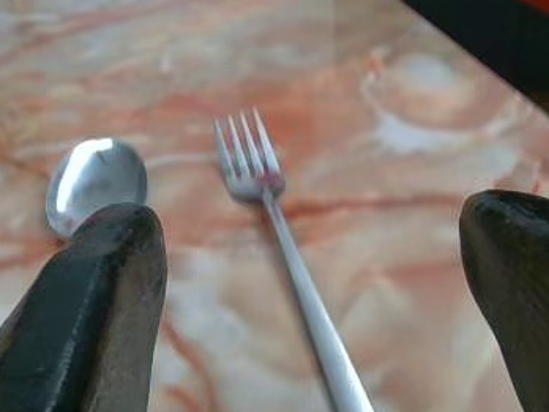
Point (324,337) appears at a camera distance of 0.19 meters.
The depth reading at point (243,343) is 0.19 meters.
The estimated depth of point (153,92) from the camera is 0.37 meters.
